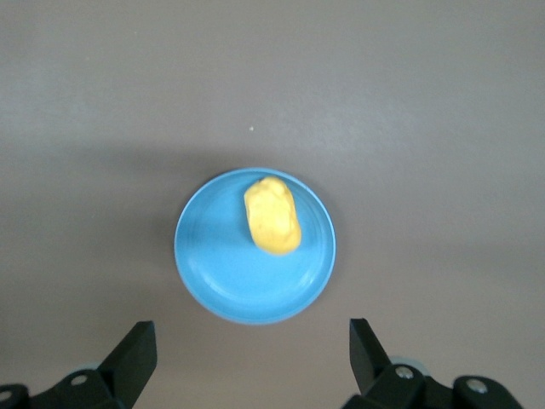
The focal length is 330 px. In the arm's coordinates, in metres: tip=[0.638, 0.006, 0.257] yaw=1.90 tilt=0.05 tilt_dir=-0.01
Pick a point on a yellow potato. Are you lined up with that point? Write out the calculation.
Yellow potato: pixel (275, 229)
Spot straight below the gripper: (266, 228)
Offset right in the image ≈ 0.010 m
Offset up in the image ≈ 0.000 m
Image right, in the arm's axes = (cos(yaw), sin(yaw)) = (cos(1.90), sin(1.90)) = (-0.323, 0.946)
Image up, in the arm's axes = (-sin(yaw), cos(yaw)) = (-0.946, -0.323)
Move = offset right · image right + offset up · image up = 0.010 · (-0.323, 0.946) + 0.000 · (-0.946, -0.323) = (-0.003, 0.009) m
New position = tip + move = (0.638, 0.006) + (-0.003, 0.009) = (0.635, 0.015) m
Length of the move = √((-0.003)² + 0.009²) = 0.009 m
Lined up (within 0.02 m)? 0.009 < 0.02, so yes
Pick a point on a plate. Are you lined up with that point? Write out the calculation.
Plate: pixel (247, 285)
Spot straight below the gripper: (266, 228)
Offset right in the image ≈ -0.027 m
Offset up in the image ≈ -0.084 m
Image right, in the arm's axes = (cos(yaw), sin(yaw)) = (cos(1.90), sin(1.90)) = (-0.323, 0.946)
Image up, in the arm's axes = (-sin(yaw), cos(yaw)) = (-0.946, -0.323)
Move = offset right · image right + offset up · image up = -0.027 · (-0.323, 0.946) + (-0.084) · (-0.946, -0.323) = (0.088, 0.002) m
New position = tip + move = (0.638, 0.006) + (0.088, 0.002) = (0.726, 0.008) m
Length of the move = √(0.088² + 0.002²) = 0.088 m
Lined up (within 0.02 m)? 0.088 ≥ 0.02, so no
